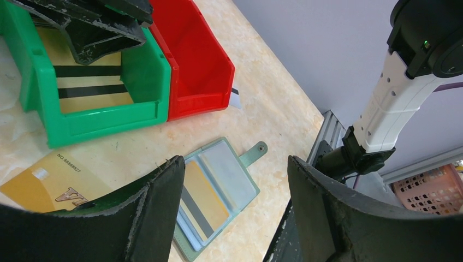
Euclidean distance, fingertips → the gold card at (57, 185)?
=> ~171 mm
